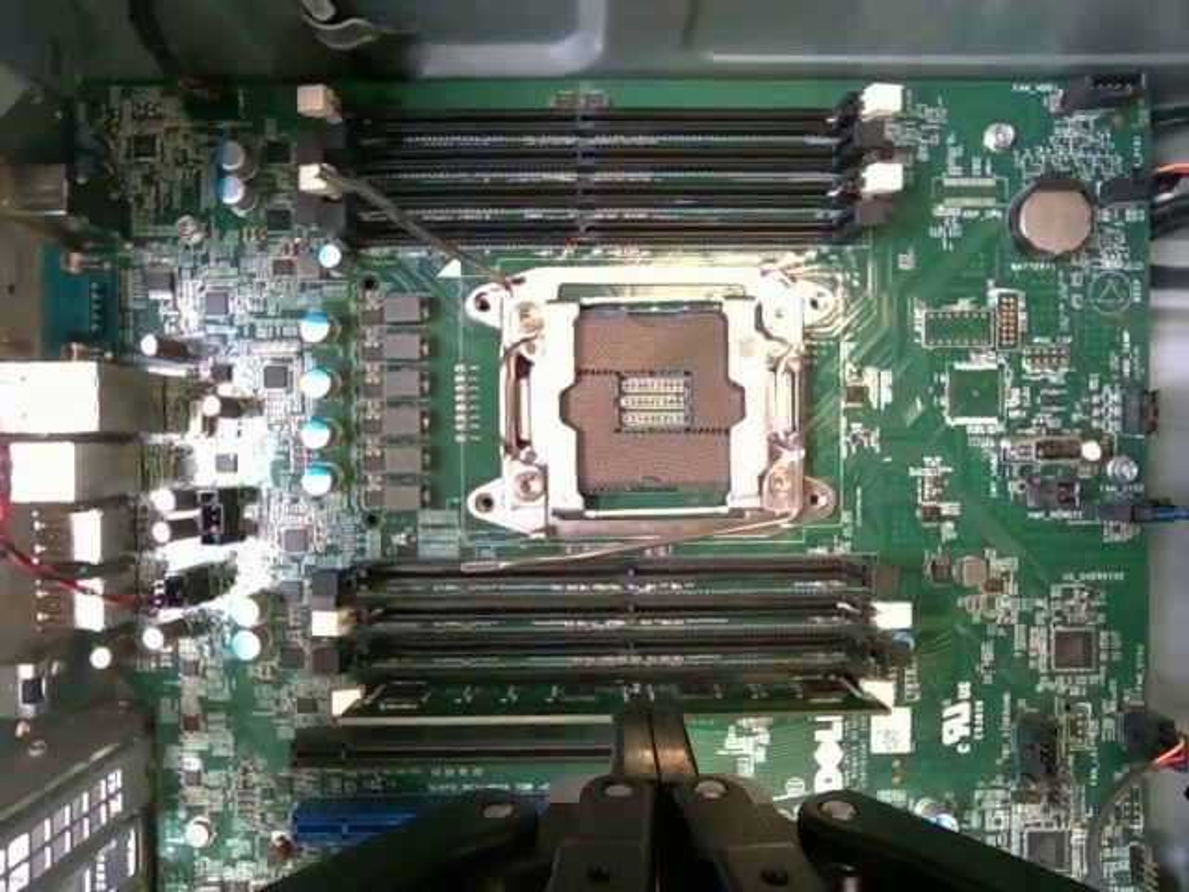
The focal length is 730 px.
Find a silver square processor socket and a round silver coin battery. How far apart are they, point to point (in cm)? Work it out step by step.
Silver square processor socket: at (647, 400), depth ≈ 20.6 cm
Round silver coin battery: at (1048, 220), depth ≈ 20.3 cm
Gap in the image plane ≈ 12.3 cm
Depth gap = 20.6 − 20.3 = 0.3 cm
Straight-line distance = √(gap in the image plane² + depth gap²) = √(12.3² + 0.3²) = 12.3 cm
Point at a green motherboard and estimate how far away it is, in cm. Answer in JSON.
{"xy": [965, 296], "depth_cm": 20.8}
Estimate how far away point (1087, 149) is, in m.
0.207
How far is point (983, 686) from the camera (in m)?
0.209
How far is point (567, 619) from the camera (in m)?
0.207
